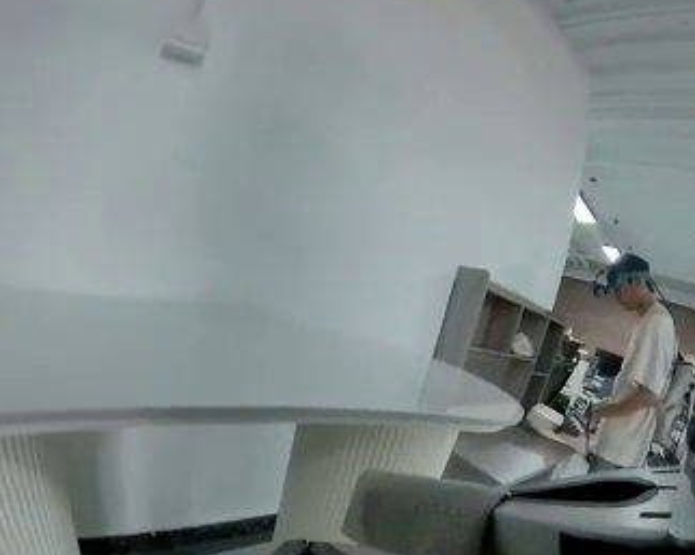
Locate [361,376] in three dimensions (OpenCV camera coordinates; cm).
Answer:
(2.0, 12.9, 41.9)

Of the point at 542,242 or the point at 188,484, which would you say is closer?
the point at 188,484

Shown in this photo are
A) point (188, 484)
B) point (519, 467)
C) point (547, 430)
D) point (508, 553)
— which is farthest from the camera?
point (547, 430)

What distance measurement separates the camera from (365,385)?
0.385 m

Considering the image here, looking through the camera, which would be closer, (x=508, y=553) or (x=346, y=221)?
(x=508, y=553)

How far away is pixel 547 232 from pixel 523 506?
70.00 inches

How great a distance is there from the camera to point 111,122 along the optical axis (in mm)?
582

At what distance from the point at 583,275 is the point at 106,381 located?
21.681 feet

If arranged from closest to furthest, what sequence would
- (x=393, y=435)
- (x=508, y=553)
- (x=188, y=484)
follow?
1. (x=508, y=553)
2. (x=393, y=435)
3. (x=188, y=484)

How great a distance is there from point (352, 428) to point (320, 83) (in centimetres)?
83.1

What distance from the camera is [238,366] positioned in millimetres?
343

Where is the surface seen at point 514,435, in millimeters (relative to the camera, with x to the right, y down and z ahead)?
(754, 635, 1245)

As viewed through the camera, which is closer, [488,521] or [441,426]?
[488,521]

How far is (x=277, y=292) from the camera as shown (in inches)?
32.23

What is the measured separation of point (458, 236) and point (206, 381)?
3.568 ft

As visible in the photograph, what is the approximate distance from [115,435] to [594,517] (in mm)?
870

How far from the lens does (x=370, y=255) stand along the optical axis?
977 mm

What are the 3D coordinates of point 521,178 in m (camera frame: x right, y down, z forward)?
(0.739, -0.455, 1.406)

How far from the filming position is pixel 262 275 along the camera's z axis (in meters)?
0.793

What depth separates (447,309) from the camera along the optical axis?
3.920 ft

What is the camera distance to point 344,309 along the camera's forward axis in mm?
940

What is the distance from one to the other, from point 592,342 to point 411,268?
5.732 m

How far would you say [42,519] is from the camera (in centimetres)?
23.8
